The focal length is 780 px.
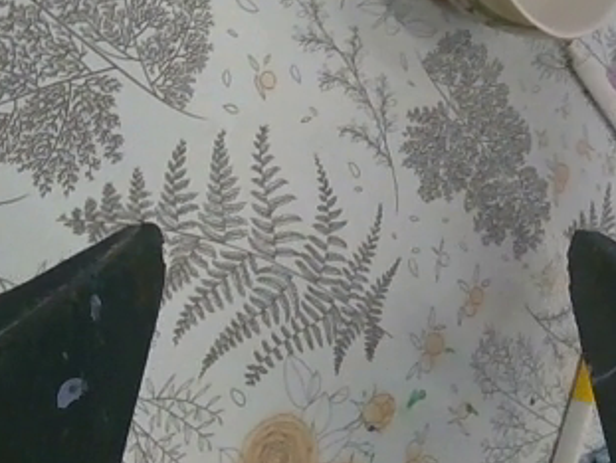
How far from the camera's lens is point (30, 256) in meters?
0.272

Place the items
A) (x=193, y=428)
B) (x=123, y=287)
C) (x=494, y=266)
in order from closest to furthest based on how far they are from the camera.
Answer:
(x=123, y=287), (x=193, y=428), (x=494, y=266)

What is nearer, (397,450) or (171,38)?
(171,38)

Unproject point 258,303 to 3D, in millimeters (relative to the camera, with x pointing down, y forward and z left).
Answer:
(29, 326, 20)

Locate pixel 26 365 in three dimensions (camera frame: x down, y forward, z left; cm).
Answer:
(1.6, 9.9, 3.4)

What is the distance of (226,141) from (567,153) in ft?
0.733

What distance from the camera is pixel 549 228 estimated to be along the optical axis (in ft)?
1.424

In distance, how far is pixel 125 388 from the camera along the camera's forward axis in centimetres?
13.7

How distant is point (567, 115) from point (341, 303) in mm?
188

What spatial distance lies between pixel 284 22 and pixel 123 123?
0.272 ft

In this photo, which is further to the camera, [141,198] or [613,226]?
[613,226]

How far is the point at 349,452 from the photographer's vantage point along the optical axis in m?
0.360

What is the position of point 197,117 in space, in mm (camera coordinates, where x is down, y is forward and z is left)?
(-45, 303, 43)

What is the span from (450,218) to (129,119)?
17.2 centimetres

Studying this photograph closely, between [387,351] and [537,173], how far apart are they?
139 mm

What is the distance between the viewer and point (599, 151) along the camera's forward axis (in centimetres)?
45.8

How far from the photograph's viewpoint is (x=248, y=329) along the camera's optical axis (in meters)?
0.324

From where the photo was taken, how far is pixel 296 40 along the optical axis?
0.326m

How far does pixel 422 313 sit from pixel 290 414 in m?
0.084

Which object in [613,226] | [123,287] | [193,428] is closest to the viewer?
[123,287]

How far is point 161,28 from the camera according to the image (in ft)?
0.956

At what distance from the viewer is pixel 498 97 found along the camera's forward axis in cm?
40.2
